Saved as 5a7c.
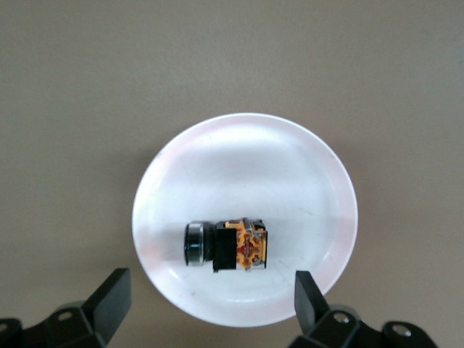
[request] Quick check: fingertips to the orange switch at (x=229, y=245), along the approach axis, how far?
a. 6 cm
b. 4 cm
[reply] a
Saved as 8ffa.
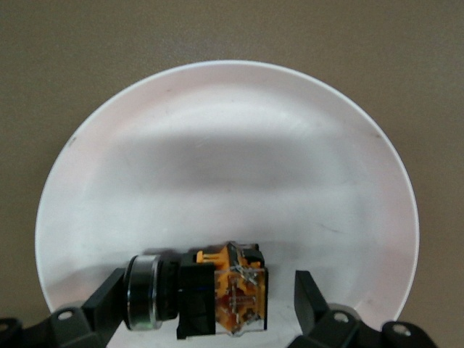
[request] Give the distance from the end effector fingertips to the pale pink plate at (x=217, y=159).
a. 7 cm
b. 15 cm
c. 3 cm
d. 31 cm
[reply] a
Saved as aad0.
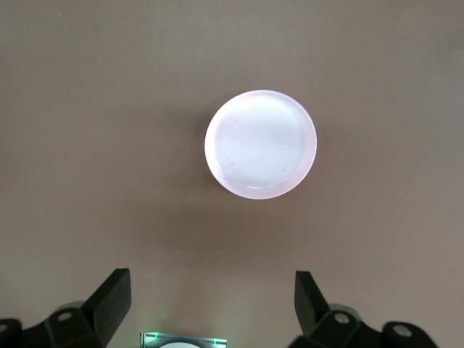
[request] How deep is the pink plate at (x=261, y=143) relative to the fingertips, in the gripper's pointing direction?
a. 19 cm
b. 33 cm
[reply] b
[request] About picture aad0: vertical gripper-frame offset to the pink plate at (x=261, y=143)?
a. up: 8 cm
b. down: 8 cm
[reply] a
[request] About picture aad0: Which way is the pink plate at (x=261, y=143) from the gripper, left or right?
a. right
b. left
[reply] a
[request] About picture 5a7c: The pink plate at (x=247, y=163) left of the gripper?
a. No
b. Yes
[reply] a
